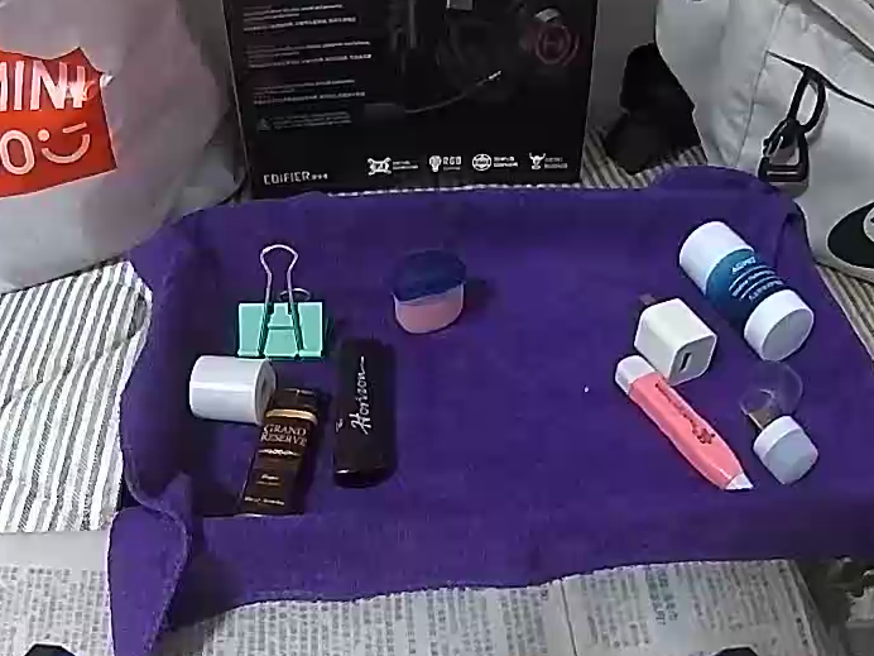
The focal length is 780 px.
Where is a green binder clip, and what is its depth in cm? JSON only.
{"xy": [283, 322], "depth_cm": 36.5}
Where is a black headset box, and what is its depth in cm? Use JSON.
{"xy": [412, 4], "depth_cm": 37.3}
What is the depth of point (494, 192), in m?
0.40
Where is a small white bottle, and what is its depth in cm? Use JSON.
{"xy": [781, 443], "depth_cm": 30.0}
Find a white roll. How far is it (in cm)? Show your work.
Pixel: (229, 389)
Endpoints: (188, 386), (272, 393)
Size in pixels = √((272 - 188)² + (393 - 386)²) = 84 px
Actual size ≈ 3.7 cm
Depth = focal length · actual size / size in pixels = 780 · 3.7 / 84 = 34.4 cm
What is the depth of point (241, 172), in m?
0.46
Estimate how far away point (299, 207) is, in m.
0.40
